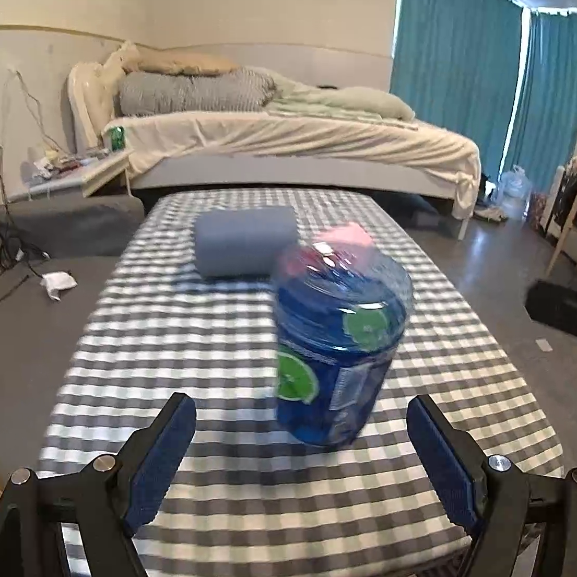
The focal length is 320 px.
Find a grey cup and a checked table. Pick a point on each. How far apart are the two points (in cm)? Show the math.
Grey cup: pixel (243, 239), depth ~ 29.7 cm
Checked table: pixel (228, 483), depth ~ 16.7 cm
Difference across the image ~ 17.0 cm
Depth difference = 29.7 - 16.7 = 13.0 cm
Total distance = sqrt(difference across the image**2 + depth difference**2) = sqrt(17.0**2 + 13.0**2) = 21.4 cm
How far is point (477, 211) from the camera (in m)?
2.11
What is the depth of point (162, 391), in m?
0.21
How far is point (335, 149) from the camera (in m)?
1.38
